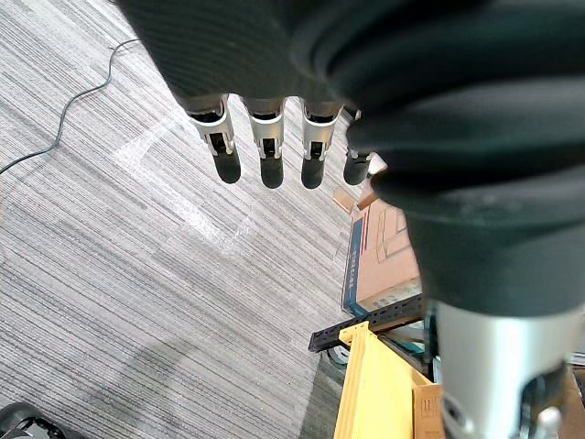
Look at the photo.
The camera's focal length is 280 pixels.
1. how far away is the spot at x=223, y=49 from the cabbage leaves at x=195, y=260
I can't find the cabbage leaves in this picture.
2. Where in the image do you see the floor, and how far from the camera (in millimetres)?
x=137, y=276, 598 mm
